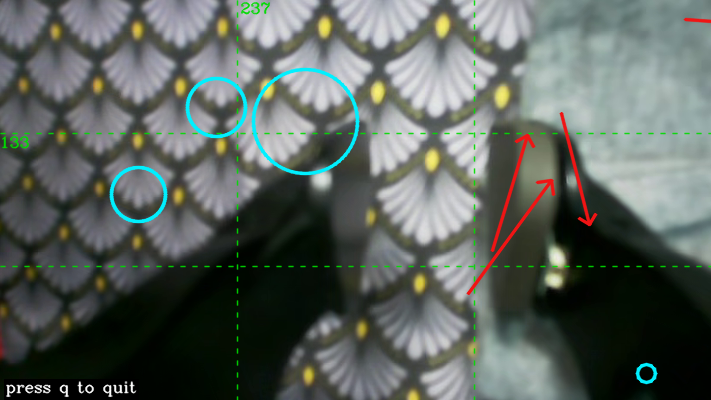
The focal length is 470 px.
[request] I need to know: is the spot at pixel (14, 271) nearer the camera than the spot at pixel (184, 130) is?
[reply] nope
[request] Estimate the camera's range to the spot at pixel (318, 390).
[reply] 174mm
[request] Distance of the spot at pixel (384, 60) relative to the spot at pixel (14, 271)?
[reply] 194mm
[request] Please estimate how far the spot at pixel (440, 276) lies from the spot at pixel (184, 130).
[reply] 106mm
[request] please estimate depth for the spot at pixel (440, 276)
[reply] 148mm
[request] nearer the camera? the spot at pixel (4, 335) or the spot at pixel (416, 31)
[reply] the spot at pixel (416, 31)
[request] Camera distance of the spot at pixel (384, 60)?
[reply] 144mm
